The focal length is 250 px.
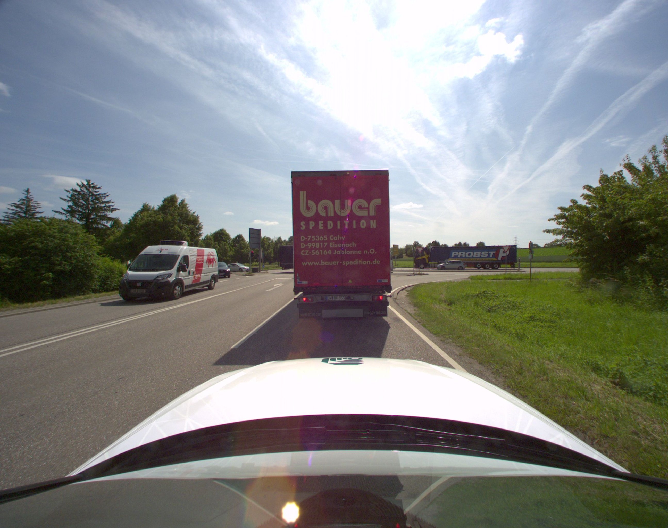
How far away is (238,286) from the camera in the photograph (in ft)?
54.6

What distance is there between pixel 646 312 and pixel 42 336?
48.7ft

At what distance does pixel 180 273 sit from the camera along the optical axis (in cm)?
1119

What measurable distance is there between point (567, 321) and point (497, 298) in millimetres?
3565

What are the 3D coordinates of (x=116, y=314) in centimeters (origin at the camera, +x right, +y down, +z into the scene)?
(-685, 159, 771)

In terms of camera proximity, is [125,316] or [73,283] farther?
[73,283]

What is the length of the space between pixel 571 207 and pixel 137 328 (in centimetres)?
1657

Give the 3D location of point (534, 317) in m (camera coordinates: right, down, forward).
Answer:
(5.74, 1.58, 7.31)

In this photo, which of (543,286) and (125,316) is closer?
(125,316)

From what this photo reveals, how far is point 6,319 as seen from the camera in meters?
7.16

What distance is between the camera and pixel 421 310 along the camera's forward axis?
315 inches

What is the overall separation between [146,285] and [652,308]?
17.2 meters

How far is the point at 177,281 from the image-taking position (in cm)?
1094

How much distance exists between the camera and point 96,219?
48.3 metres

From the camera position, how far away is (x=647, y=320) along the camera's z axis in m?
6.29

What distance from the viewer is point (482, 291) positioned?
11.2 meters

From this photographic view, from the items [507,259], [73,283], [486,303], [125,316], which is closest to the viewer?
[125,316]

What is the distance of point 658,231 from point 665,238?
43 cm

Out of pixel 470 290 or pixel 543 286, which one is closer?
pixel 470 290

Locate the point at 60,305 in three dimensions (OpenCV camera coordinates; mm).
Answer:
(-10177, 1560, 9143)

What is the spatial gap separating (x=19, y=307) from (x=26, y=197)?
60.3 metres

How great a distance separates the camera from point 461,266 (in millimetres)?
40333

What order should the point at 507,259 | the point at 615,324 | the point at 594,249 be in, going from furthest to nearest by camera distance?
the point at 507,259 → the point at 594,249 → the point at 615,324
